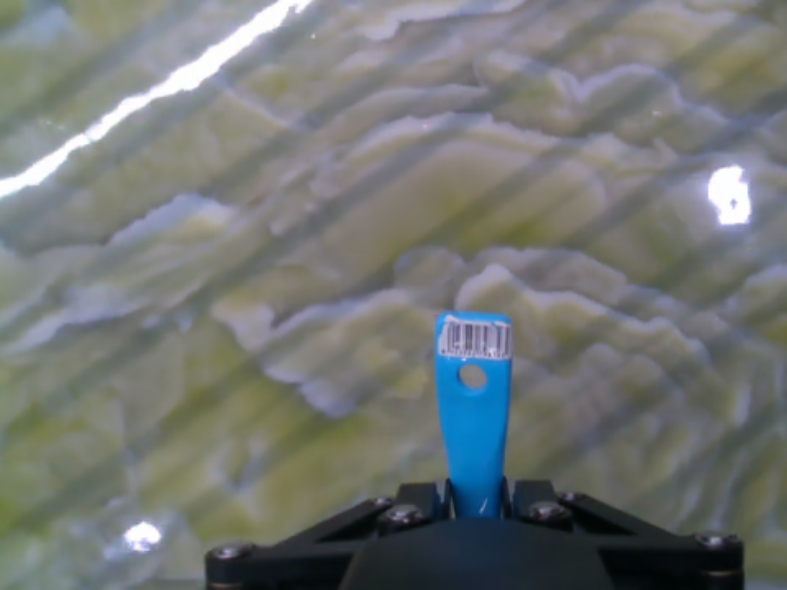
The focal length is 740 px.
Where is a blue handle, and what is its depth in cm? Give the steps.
Location: (473, 335)
Endpoints: (440, 414), (507, 414)
Size in the image = 507 - 440 = 67 px
Real size ≈ 1.4 cm
Depth = focal length × real size / size in the image = 740 × 1.4 / 67 = 15.5 cm
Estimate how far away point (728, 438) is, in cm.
35.2
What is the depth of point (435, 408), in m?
0.351
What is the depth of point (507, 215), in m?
0.353
